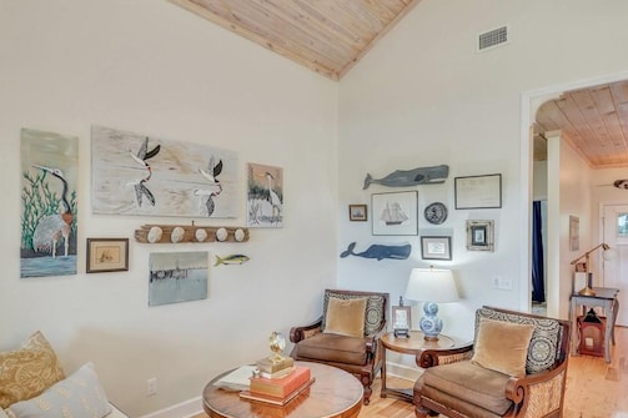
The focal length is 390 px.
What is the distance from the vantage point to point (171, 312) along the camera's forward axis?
3061mm

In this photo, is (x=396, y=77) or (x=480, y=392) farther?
(x=396, y=77)

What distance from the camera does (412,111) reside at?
4111 mm

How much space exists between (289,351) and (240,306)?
2.98 feet

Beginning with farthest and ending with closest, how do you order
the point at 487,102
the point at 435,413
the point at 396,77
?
the point at 396,77 > the point at 487,102 > the point at 435,413

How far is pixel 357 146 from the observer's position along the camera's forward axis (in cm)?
452

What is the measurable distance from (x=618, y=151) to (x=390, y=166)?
397 cm

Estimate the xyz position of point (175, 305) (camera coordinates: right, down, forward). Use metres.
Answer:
(-1.10, 0.76, 3.09)

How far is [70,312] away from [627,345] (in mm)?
6644

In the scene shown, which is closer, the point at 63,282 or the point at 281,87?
the point at 63,282

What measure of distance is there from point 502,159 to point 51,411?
363cm

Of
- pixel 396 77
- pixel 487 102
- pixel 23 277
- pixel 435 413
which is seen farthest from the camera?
pixel 396 77

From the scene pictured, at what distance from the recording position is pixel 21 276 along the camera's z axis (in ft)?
7.74

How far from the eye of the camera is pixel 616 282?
256 inches

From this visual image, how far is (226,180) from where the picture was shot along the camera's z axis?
3.47m

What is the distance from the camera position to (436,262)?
3837 mm

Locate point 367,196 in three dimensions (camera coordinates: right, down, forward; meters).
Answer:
(0.61, -0.14, 4.40)

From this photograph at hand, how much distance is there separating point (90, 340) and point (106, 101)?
164cm

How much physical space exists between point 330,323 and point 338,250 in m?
1.01

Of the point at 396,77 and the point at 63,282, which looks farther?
the point at 396,77

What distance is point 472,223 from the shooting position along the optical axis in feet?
11.8

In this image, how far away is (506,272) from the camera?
3.39 metres

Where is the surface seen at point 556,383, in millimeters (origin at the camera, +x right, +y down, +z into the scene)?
(1671, 1206, 2622)
